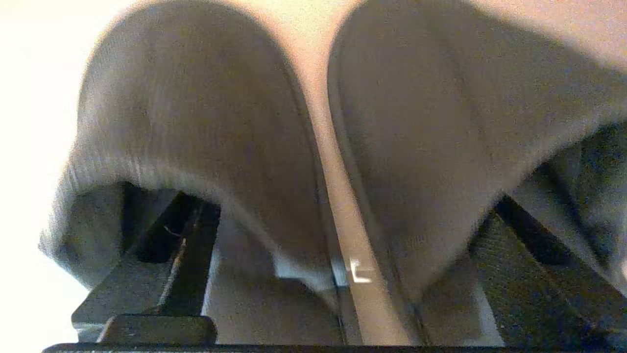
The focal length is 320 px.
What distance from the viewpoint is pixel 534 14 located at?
0.613ft

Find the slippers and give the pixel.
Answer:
(206, 127)

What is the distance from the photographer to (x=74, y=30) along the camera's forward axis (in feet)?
0.584

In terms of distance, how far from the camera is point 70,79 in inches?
6.68

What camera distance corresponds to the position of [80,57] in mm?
173

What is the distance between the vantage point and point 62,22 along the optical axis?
179 millimetres

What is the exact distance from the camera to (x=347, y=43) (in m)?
0.160

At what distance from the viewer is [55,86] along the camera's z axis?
169 mm

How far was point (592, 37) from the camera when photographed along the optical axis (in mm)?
183
